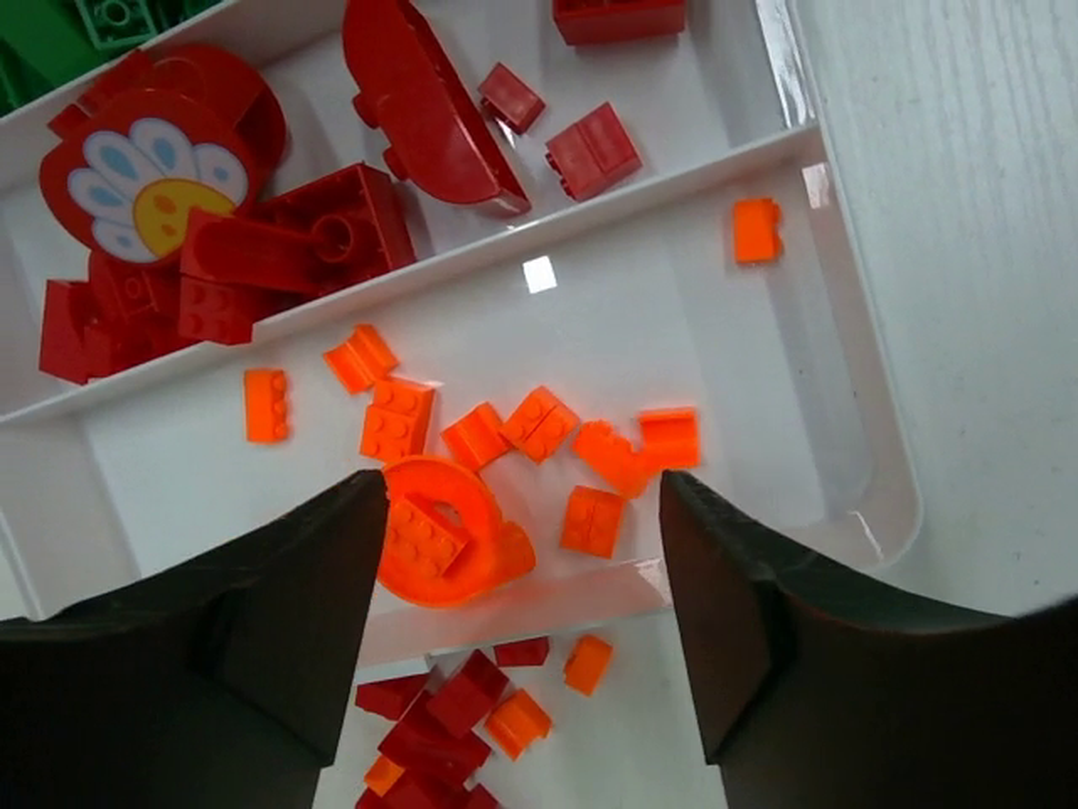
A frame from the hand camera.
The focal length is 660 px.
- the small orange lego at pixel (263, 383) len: 0.024 metres
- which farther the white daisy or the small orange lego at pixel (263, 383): The small orange lego
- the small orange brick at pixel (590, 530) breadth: 0.016 metres
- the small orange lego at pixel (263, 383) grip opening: 0.014 metres
